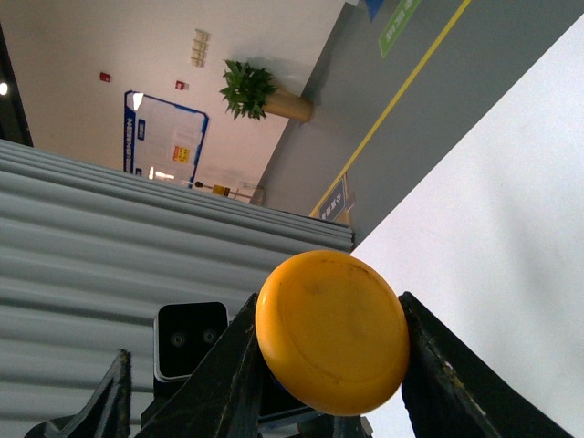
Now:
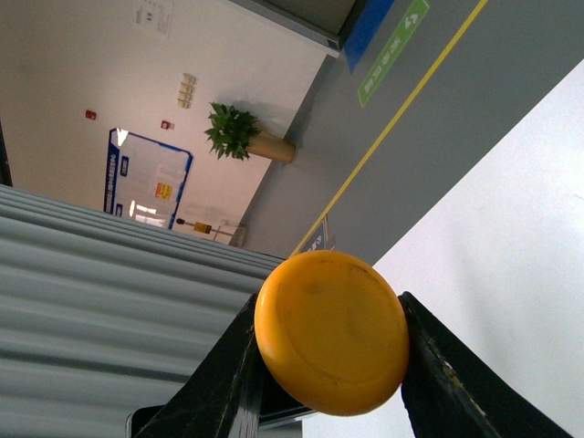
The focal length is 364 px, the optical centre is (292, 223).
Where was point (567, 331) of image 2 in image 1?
out of view
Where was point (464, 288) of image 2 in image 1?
[500, 214]
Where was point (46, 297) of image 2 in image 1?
[73, 254]
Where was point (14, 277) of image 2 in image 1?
[42, 236]
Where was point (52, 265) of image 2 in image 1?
[77, 224]
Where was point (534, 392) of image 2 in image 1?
[577, 312]
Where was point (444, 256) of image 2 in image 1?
[478, 184]
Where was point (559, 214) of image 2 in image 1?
out of view
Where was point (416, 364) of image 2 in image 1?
on the gripper
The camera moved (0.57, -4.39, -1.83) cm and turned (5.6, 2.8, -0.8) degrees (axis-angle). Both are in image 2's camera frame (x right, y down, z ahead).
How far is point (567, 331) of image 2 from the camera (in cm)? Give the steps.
Same point in image 1: out of view, so can't triangulate
Estimated depth ≈ 30.7 cm
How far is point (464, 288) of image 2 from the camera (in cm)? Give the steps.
Same point in image 1: (500, 214)
Lens distortion: small
With the camera's turn undone = (500, 214) rotated by (-5.6, -2.8, 0.8) degrees = (477, 252)
Disparity in y = 252 − 288 = -36 px
Pixels from centre = 252 − 223 = 29 px
Depth = (focal length × move down − pixels from centre × move ahead) ÷ disparity = (364 × (-4.39) − 29 × (-1.83)) ÷ (-36) = (-1597.96 − (-53.07)) ÷ (-36) = -1544.89 ÷ (-36) = 42.9 cm
